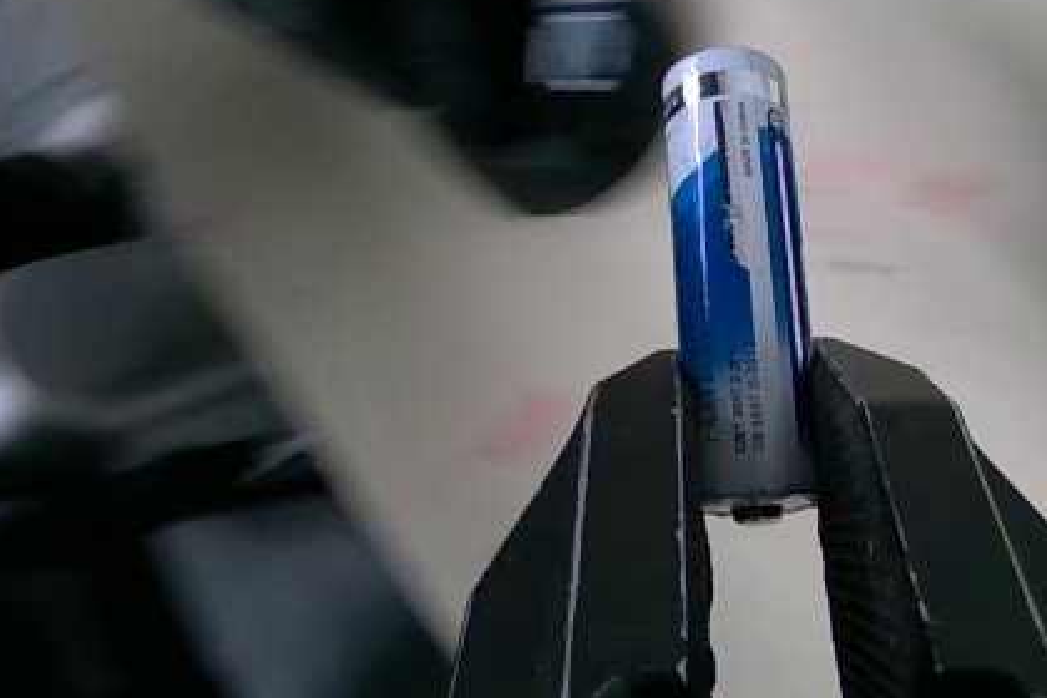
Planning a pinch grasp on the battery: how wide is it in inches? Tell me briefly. Approximately 0.5 inches.
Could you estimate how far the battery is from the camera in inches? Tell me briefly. Around 3.8 inches.
